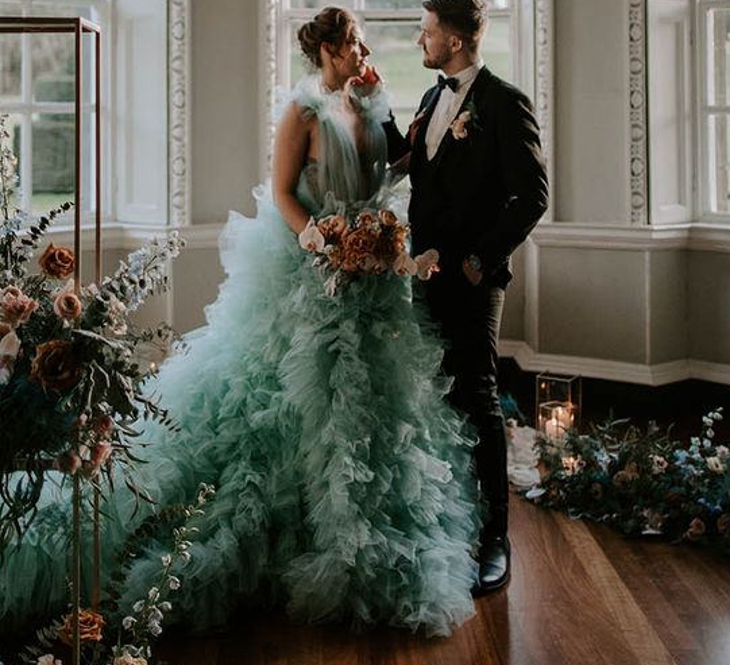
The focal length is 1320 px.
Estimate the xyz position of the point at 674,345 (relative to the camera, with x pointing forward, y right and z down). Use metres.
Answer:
(5.80, 1.34, 0.06)

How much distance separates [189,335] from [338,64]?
0.87 m

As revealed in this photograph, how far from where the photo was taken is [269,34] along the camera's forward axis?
5.65 metres

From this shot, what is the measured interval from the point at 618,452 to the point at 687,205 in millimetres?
1678

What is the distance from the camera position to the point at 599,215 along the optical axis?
578 centimetres

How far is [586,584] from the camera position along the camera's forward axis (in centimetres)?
373

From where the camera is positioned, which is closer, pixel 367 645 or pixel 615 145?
pixel 367 645

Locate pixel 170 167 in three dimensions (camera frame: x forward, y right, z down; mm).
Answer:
(5593, -820, -694)

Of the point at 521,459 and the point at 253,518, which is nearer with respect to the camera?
the point at 253,518

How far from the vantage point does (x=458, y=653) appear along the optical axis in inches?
126

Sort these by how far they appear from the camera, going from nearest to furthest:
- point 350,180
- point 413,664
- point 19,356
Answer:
point 19,356, point 413,664, point 350,180

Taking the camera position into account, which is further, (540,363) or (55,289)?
(540,363)

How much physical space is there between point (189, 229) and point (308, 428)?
226 centimetres

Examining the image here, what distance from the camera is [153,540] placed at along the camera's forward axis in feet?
11.1

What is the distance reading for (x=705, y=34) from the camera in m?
5.74

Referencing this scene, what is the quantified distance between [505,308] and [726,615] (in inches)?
111

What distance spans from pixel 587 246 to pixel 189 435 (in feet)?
8.98

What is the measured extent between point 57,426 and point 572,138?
425cm

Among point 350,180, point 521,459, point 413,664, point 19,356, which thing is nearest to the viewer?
point 19,356

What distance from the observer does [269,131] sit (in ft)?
18.6

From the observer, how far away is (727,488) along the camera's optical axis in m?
4.10

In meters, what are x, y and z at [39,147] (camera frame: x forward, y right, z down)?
(5.41, -1.33, -0.75)

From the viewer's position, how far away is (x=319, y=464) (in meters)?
3.44
